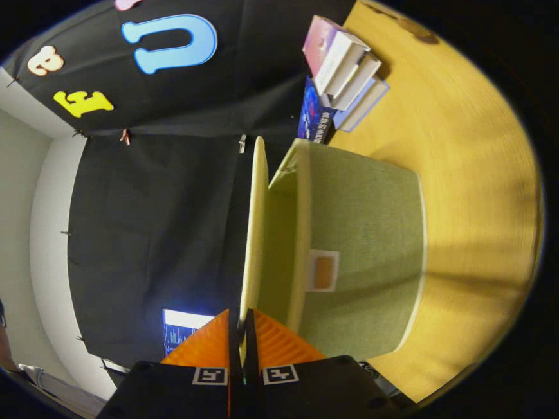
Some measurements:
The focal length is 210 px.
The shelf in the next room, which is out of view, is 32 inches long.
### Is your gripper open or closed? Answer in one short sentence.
My gripper is closed, with its fingers pinched together.

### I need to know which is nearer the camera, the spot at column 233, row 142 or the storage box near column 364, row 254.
storage box near column 364, row 254

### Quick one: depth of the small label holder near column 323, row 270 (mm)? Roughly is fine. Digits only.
173

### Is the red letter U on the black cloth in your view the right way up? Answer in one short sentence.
The letter U is light blue, not red, and it appears turned on its side.

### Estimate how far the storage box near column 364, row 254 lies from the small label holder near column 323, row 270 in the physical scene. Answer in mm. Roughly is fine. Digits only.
46

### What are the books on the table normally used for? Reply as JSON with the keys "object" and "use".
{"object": "books", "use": "reading"}

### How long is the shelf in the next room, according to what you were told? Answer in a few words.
32 inches

